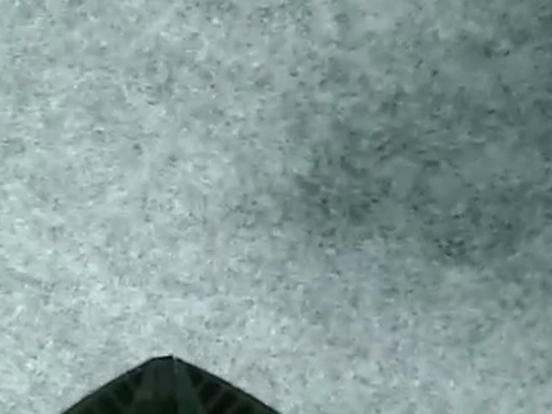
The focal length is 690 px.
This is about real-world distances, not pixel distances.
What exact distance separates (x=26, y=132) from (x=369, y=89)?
8.5cm

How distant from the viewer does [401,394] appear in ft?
0.594

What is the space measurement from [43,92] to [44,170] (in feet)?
0.063

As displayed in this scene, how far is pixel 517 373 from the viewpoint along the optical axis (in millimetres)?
179

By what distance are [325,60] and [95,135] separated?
59 millimetres

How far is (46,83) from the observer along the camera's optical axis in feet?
0.553

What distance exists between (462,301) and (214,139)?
0.074m

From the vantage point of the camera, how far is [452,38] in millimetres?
166

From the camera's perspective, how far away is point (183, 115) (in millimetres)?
169

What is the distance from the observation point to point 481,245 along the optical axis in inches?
6.84

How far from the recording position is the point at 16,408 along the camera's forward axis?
7.24 inches

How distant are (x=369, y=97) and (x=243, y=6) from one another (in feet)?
0.120

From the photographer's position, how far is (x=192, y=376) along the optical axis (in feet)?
0.397

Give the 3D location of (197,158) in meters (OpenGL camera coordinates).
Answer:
(-0.020, 0.012, -0.171)

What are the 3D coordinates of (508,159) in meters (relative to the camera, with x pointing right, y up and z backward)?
(0.055, 0.011, -0.170)

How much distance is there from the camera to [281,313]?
0.178 meters

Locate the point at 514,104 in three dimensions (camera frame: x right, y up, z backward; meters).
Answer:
(0.055, 0.023, -0.168)
